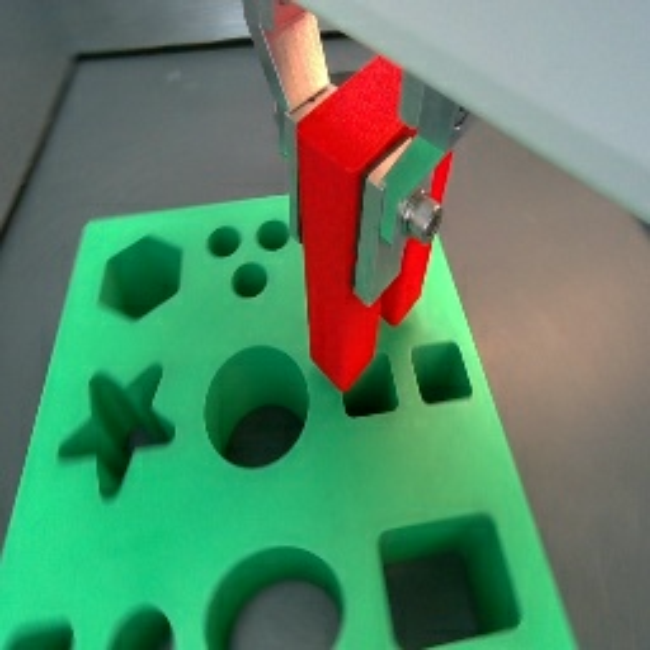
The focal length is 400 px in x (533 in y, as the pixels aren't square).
Which is the more faraway one, the point at (463, 572) or the point at (498, 371)?
the point at (498, 371)
In this picture, how far from the camera is the point at (239, 184)?
about 0.356 metres
Give the depth of the point at (524, 557) relative to the camera.
about 0.166 metres
If you measured straight from the point at (374, 72) to the point at (529, 384) with a ruler, what would you get?
about 0.197 metres
What distance is the point at (529, 384) from the camera at?
about 0.259 metres
From where this photo was taken, how far away is the point at (374, 72)?
about 0.133 metres
depth of the point at (379, 384)
about 0.226 metres
